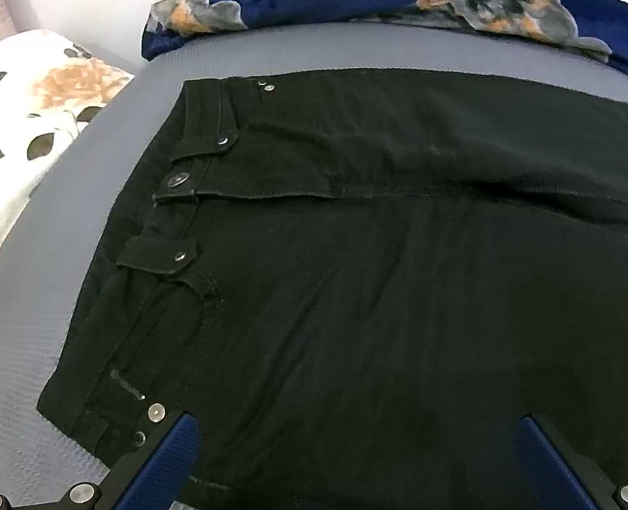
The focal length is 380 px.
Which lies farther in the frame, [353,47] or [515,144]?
[353,47]

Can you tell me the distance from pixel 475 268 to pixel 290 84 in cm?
26.2

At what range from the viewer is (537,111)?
285 millimetres

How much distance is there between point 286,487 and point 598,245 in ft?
0.732

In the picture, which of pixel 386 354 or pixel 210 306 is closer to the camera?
pixel 386 354

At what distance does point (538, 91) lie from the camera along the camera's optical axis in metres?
0.311

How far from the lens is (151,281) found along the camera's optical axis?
21.7 cm

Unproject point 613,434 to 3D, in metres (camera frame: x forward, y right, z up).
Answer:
(0.123, 0.145, -0.084)

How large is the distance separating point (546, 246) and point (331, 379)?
0.144 metres

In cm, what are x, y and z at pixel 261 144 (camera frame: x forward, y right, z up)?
(28.4, -4.2, 8.7)

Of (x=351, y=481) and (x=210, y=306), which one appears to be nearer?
(x=351, y=481)

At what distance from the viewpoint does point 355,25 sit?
0.464 metres

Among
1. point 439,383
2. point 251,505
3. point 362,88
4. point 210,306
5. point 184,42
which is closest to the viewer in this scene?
point 251,505

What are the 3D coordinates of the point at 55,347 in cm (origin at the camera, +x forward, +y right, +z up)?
(20.0, -17.3, -5.3)

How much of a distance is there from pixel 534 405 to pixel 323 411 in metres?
0.100

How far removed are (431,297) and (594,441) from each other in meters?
0.114

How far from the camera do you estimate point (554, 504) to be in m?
0.065

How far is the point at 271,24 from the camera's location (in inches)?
19.30

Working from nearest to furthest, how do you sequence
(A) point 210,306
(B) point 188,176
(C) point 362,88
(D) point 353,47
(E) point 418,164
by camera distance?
(A) point 210,306, (E) point 418,164, (B) point 188,176, (C) point 362,88, (D) point 353,47

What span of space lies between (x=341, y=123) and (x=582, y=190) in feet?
0.616

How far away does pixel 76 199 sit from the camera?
0.963 ft

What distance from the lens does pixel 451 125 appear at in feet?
0.900

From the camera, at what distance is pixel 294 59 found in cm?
39.8
